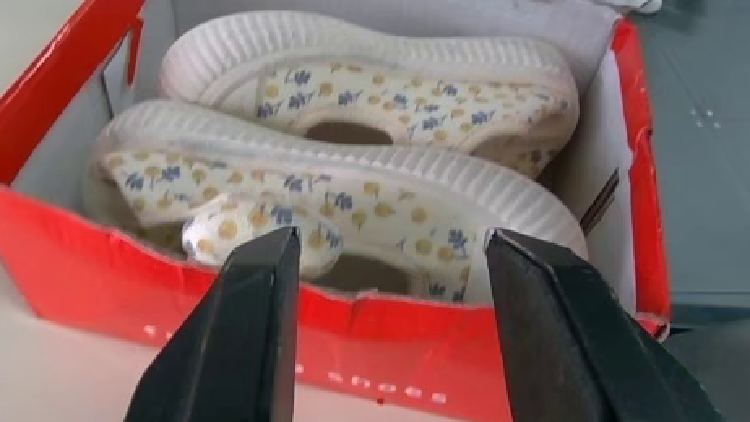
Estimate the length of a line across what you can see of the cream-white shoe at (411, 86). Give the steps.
True span ≈ 15.0 cm
Edges: (173, 46), (576, 114)
Span in the image = √((576 - 173)² + (114 - 46)²) = 409 px
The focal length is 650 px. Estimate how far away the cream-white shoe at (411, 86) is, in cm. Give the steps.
Depth = focal length × true span / span in the image = 650 × 15.0 / 409 = 23.8 cm
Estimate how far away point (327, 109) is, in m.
0.227
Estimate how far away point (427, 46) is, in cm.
24.5
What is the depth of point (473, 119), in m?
0.227
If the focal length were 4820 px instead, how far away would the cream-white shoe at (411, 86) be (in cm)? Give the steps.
Depth = focal length × true span / span in the image = 4820 × 15.0 / 409 = 176.8 cm
